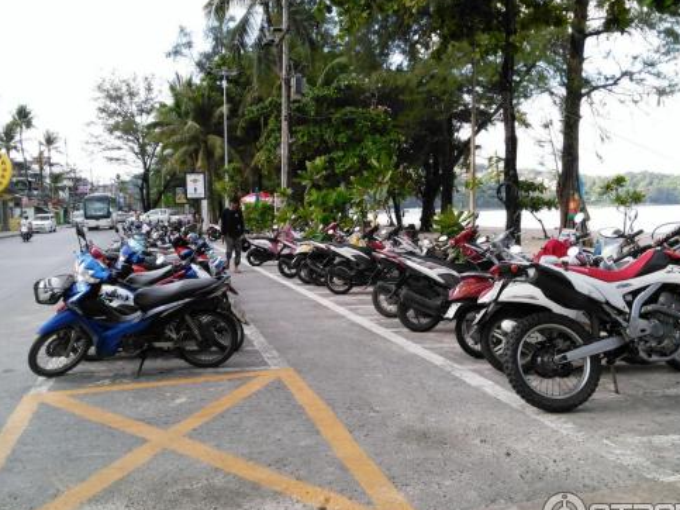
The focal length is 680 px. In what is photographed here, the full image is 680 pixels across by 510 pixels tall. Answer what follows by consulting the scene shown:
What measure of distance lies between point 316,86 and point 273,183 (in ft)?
34.9

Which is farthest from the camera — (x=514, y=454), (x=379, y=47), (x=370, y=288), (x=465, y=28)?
(x=379, y=47)

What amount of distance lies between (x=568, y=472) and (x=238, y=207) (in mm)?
12479

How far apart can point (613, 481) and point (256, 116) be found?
29641 mm

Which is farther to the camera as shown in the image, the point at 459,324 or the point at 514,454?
the point at 459,324

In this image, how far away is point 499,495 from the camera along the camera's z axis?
3.48 m

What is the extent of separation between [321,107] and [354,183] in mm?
15338

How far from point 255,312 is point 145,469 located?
18.7 ft

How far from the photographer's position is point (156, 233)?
47.7ft

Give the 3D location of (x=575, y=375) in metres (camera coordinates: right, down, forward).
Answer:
(1.85, 0.95, 5.45)

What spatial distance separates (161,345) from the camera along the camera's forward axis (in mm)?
6152

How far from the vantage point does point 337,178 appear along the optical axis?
30.5 m

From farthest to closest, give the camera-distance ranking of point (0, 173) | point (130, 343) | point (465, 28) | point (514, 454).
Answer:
1. point (0, 173)
2. point (465, 28)
3. point (130, 343)
4. point (514, 454)

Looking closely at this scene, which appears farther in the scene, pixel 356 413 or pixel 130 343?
pixel 130 343

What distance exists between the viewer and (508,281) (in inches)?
207

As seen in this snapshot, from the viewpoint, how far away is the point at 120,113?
179ft

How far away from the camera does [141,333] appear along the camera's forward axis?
598 cm

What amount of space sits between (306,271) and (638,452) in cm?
926

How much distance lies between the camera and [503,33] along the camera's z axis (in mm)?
10255

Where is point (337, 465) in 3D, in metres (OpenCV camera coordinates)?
(-0.02, 1.18, 3.89)

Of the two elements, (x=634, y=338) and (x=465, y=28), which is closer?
(x=634, y=338)

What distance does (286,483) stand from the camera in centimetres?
366

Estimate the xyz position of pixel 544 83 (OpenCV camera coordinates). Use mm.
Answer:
(6435, -5396, 21494)
